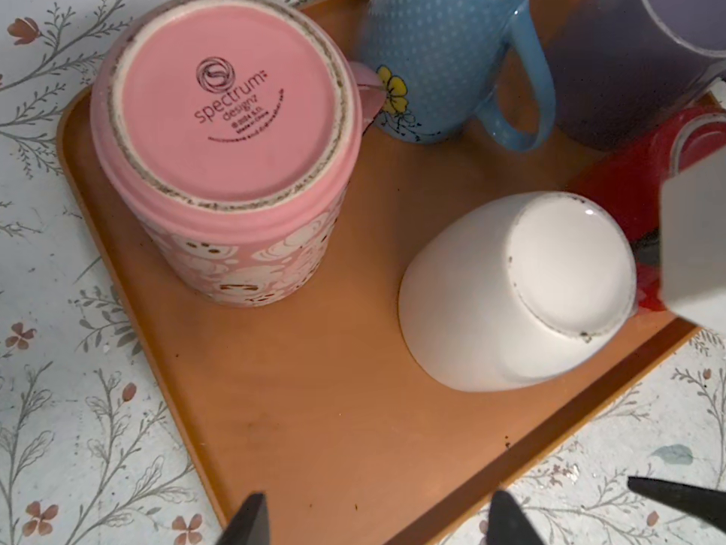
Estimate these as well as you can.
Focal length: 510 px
Considering only the image's vertical axis, the way the tray seen at (318, 405) lies from the blue mug seen at (458, 8) is down.
direction to move the pink mug seen at (228, 116) to reach the purple mug seen at (661, 31), left or right: right
To line up with the tray seen at (318, 405), the gripper should sidestep left.
Horizontally in the image, the purple mug seen at (661, 31) is, relative to the blue mug seen at (458, 8), to the right.
In terms of distance from the viewer, the purple mug seen at (661, 31) is, compared with the pink mug seen at (228, 116), farther.
Judged by distance to the camera, the tray seen at (318, 405) versus the pink mug seen at (228, 116) is farther.
Sliding the pink mug seen at (228, 116) over to the blue mug seen at (458, 8) would move it in the image in this vertical direction: up.
